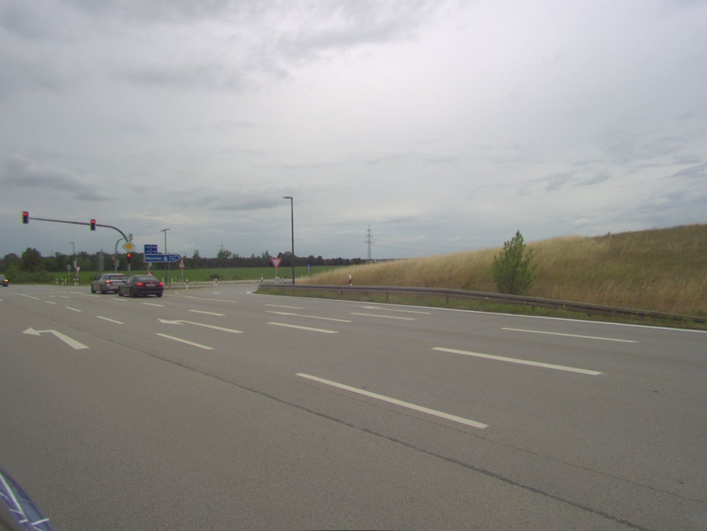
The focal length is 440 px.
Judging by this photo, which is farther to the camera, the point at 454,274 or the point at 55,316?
the point at 454,274

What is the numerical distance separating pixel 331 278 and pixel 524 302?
2346 centimetres

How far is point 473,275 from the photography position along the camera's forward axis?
2529 centimetres

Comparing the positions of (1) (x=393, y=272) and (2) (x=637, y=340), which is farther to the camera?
(1) (x=393, y=272)

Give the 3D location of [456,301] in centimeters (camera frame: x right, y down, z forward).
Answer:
(506, 170, 2159)

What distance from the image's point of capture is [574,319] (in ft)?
45.7

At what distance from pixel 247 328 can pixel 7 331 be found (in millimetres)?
6400

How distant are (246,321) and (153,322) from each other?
294cm

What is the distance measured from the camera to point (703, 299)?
1566 cm

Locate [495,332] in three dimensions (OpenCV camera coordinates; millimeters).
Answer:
(3471, 1594, 10776)

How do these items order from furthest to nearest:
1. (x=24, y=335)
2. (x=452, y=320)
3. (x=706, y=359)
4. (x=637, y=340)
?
(x=452, y=320) > (x=24, y=335) > (x=637, y=340) > (x=706, y=359)

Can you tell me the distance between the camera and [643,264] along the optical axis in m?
22.7

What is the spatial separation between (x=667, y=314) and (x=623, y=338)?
12.5ft

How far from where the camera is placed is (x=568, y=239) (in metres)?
41.2

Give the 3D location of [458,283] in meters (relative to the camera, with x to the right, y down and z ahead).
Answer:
(5.86, 1.00, 24.64)

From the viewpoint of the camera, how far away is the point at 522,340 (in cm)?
943

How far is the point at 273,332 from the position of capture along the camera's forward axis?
11.1 metres

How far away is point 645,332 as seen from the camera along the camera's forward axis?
1074 cm

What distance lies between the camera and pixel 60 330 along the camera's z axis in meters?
12.0

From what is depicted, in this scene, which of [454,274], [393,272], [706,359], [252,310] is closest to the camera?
[706,359]

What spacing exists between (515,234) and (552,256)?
35.4 ft

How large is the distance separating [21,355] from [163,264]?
38012mm

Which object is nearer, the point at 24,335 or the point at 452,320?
the point at 24,335
